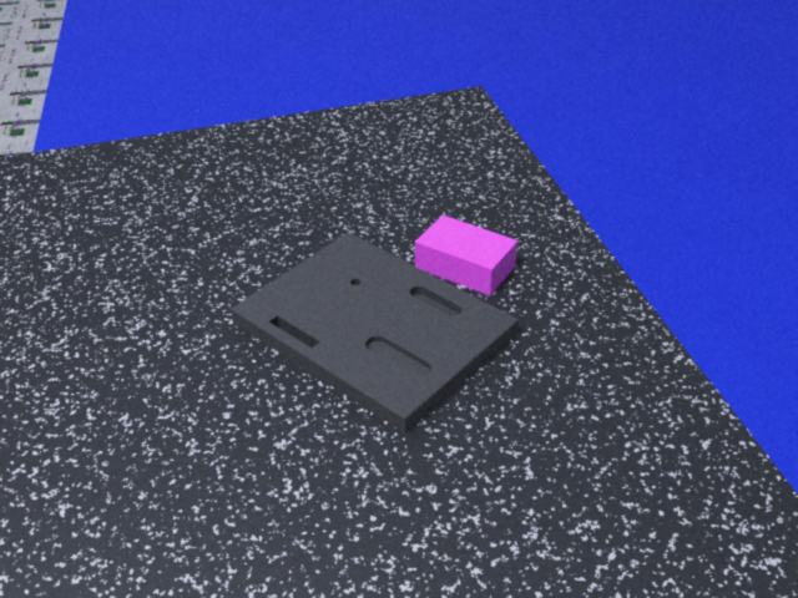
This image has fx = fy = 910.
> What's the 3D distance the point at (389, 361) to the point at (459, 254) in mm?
82
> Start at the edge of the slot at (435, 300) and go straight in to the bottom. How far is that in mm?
5
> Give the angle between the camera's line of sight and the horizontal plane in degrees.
40
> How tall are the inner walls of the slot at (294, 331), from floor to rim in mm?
8
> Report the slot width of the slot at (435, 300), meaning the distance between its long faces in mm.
9
